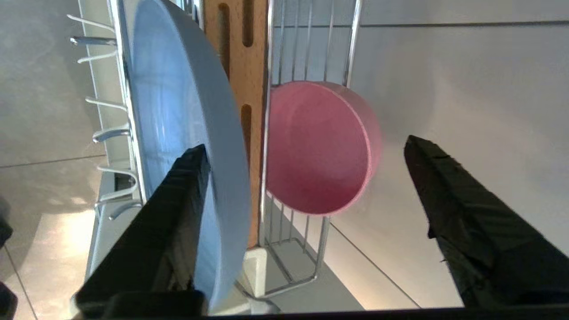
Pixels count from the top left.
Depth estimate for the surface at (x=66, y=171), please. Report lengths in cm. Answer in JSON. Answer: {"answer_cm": 70}
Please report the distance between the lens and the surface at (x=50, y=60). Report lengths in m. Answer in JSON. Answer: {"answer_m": 0.59}
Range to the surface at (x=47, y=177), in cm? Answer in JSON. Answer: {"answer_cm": 68}
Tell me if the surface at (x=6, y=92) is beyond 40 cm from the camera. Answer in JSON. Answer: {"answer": true}
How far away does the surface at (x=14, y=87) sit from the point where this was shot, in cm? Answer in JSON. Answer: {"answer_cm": 59}
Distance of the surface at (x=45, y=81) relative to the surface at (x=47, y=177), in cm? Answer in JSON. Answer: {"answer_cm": 23}
